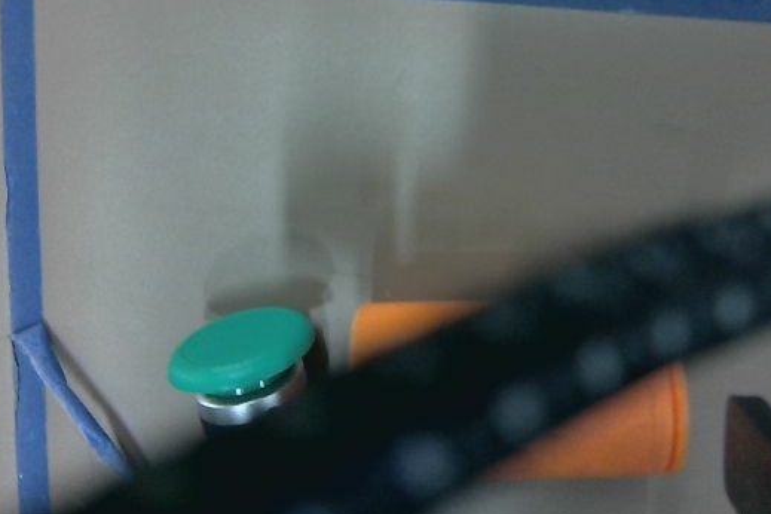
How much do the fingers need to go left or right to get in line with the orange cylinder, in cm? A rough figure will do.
right: 3
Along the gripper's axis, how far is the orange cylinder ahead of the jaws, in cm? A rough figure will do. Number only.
1
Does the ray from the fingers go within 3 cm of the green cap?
nope
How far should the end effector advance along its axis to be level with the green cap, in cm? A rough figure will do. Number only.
2
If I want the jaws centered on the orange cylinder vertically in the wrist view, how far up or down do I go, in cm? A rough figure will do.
down: 1
